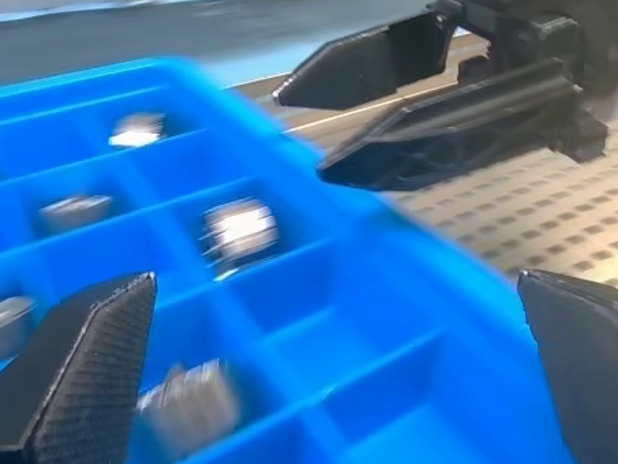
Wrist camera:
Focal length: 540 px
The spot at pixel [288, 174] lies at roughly 9 in from the camera.
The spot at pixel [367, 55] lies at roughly 9 in from the camera.
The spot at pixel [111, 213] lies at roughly 10 in from the camera.
